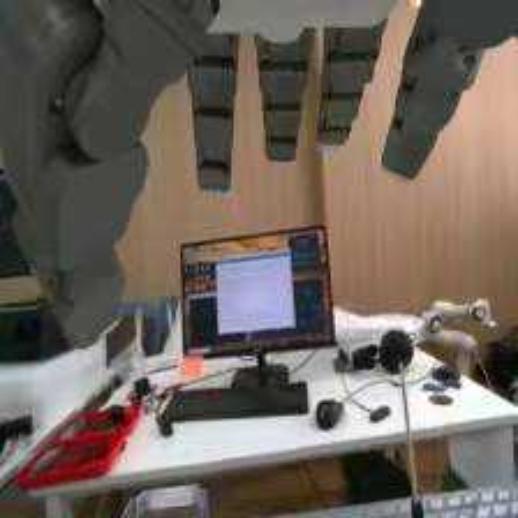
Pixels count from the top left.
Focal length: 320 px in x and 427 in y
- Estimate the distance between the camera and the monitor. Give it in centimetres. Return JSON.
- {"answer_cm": 111.2}
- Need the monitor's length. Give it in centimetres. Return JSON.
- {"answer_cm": 51.2}
